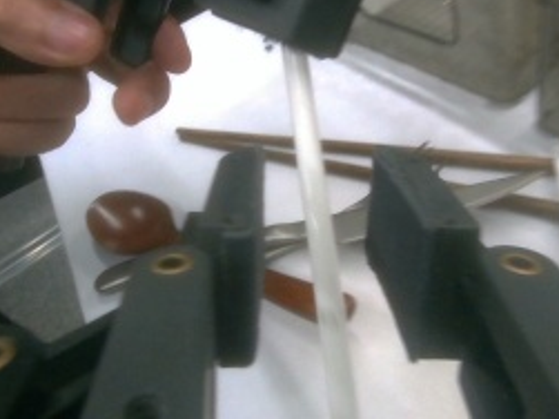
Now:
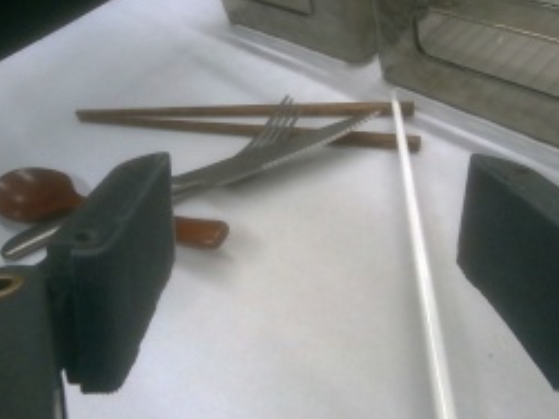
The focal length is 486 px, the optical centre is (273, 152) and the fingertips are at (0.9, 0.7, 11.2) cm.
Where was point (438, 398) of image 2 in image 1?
out of view
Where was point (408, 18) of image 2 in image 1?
out of view
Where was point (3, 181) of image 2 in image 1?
[100, 203]
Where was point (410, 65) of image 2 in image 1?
out of view
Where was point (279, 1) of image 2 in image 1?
[411, 23]
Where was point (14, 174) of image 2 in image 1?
[112, 197]
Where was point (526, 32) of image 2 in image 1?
out of view
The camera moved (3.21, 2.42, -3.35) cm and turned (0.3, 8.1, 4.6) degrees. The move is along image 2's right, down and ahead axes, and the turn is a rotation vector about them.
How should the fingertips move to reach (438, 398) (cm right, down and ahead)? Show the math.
Match in image 1: out of view, so can't triangulate
Depth ≈ 17.5 cm
Right of the camera ≈ 6.0 cm
Down from the camera ≈ 9.0 cm
Offset = (right, down, depth) - fingertips = (6.0, 9.0, 17.5) - (0.9, 0.7, 11.2) = (5.1, 8.3, 6.3) cm
Between the fingers? no
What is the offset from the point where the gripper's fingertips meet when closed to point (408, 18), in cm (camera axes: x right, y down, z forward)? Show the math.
Match in image 1: out of view, so can't triangulate
Depth ≈ 25.5 cm
Right of the camera = (x - centre x) · depth / focal length = (408 - 273) · 25.5 / 486 = 7.1 cm
Down from the camera = (y - centre y) · depth / focal length = (18 - 152) · 25.5 / 486 = -7.0 cm
Offset = (right, down, depth) - fingertips = (7.1, -7.0, 25.5) - (0.9, 0.7, 11.2) = (6.2, -7.7, 14.3) cm
Between the fingers? no
